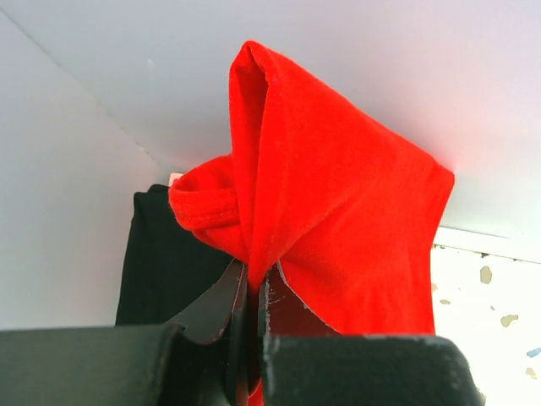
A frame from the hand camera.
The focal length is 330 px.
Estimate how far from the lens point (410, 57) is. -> 18.9 cm.
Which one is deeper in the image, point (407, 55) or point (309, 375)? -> Point (407, 55).
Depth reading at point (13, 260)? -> 27.6 cm.
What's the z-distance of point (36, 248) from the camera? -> 29.5 cm.
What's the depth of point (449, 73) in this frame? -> 19.2 cm.
